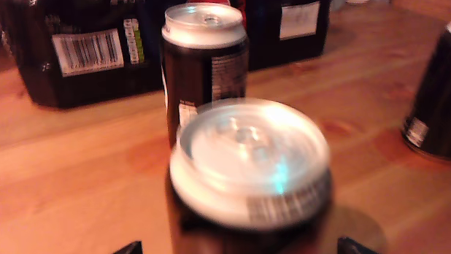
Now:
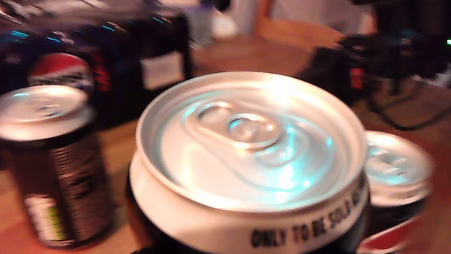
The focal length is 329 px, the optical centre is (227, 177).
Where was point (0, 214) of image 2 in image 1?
[143, 129]
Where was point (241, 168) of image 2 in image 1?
moved
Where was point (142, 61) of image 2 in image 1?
[283, 8]
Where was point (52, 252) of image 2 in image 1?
hidden
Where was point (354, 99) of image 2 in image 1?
out of view
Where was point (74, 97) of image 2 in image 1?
[233, 15]
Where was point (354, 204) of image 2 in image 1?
on the gripper
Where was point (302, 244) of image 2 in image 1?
moved
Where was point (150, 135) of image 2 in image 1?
moved
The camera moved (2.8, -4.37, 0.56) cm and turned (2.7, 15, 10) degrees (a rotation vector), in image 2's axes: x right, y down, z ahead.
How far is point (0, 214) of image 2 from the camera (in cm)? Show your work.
Same point in image 1: (143, 129)
Lens distortion: small
Corrected for the turn = (143, 129) rotated by (-2.7, -15, -10) degrees = (37, 165)
Shift in y = 165 - 214 = -49 px
Pixels from centre = 165 - 177 = -12 px
Depth = (focal length * move down - pixels from centre * move ahead) / shift = (329 * (-4.37) - (-12) * 0.56) / (-49) = (-1437.73 - (-6.72)) / (-49) = -1431.01 / (-49) = 29.2 cm
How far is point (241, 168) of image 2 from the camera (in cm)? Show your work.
Same point in image 1: it moved, so can't triangulate
Estimated depth ≈ 6.5 cm
